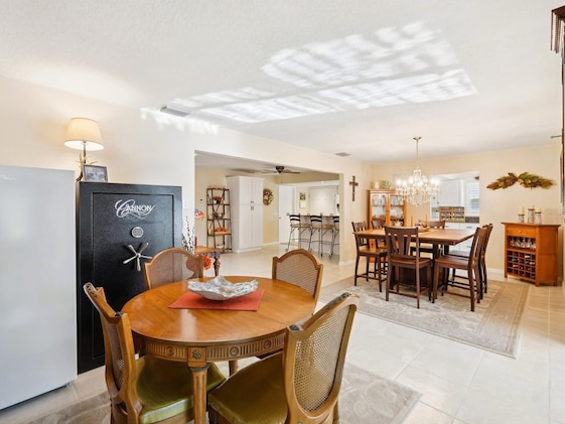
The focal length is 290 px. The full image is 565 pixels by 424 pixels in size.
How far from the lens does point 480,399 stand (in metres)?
2.00

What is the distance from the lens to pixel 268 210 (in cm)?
953

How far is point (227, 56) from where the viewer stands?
2026 millimetres

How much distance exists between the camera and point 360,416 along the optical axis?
71.4 inches

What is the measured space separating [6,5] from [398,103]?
307cm

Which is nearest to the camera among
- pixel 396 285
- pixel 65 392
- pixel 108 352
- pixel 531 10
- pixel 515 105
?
pixel 108 352

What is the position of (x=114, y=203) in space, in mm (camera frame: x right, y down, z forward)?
(-1418, -69, 2327)

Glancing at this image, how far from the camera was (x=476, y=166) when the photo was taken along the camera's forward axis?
19.1 ft

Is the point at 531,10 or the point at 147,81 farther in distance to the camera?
the point at 147,81

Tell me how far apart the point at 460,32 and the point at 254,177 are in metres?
6.92

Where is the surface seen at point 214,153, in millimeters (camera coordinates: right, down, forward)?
(-897, -759, 3659)

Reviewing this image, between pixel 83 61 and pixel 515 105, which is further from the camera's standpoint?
pixel 515 105

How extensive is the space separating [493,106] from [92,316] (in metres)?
4.34

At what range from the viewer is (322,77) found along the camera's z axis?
7.76 feet

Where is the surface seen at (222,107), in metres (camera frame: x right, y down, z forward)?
(-0.65, -1.11, 2.99)

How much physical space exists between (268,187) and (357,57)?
749 centimetres

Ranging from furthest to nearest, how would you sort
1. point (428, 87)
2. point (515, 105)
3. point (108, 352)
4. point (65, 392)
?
point (515, 105) → point (428, 87) → point (65, 392) → point (108, 352)

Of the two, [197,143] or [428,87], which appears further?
[197,143]

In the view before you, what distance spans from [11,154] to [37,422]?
193cm

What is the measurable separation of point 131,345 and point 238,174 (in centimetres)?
761

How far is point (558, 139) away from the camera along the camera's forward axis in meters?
4.65

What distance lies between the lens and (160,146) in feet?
10.1

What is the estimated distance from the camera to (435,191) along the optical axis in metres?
5.64
